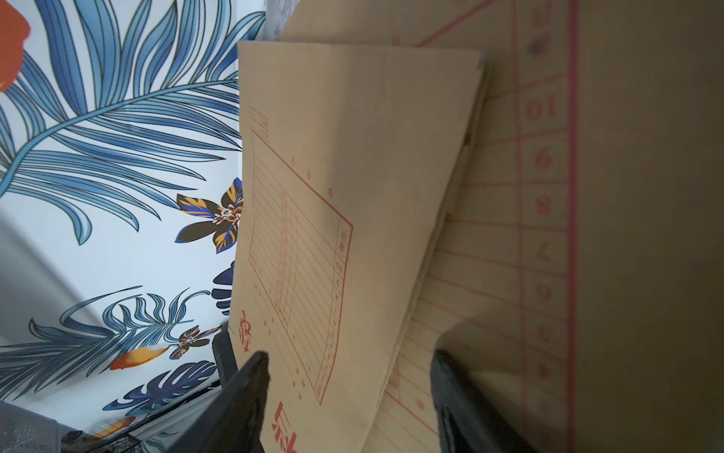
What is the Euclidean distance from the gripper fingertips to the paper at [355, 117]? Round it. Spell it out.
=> nine centimetres
